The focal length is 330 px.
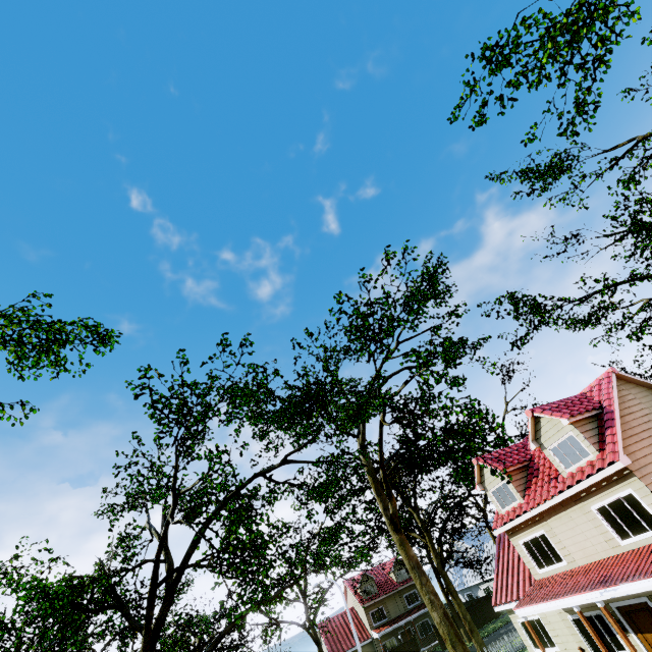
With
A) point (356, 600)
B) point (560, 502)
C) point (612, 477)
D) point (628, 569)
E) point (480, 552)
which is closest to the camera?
point (628, 569)

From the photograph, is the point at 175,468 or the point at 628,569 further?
the point at 628,569

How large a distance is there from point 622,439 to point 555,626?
1094cm

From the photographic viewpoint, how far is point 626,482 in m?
11.9

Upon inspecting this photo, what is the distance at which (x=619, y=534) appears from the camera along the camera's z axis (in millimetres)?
12328

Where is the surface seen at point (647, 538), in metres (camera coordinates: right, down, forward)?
(11.35, 7.50, 11.51)

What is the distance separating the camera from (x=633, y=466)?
11.9 metres

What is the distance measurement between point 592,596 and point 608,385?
8238mm

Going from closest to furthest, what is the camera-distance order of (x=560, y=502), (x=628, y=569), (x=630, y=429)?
1. (x=628, y=569)
2. (x=630, y=429)
3. (x=560, y=502)

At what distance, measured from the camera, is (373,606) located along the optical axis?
133ft

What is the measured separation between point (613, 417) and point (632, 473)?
87.5 inches

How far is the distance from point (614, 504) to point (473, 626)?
22.1m

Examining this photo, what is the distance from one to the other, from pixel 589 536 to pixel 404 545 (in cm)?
1288

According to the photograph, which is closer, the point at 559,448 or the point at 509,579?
the point at 559,448

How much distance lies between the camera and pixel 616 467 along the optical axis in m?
11.7

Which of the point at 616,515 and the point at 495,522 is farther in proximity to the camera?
the point at 495,522

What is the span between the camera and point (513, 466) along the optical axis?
17.0m

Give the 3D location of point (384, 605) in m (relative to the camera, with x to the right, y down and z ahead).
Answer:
(7.33, 34.98, 40.78)

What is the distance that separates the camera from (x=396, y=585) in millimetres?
42375

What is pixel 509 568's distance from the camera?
1908 cm

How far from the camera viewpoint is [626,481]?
1191cm

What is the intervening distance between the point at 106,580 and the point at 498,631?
40.1m

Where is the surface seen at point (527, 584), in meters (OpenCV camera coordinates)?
(10.58, 13.58, 17.14)
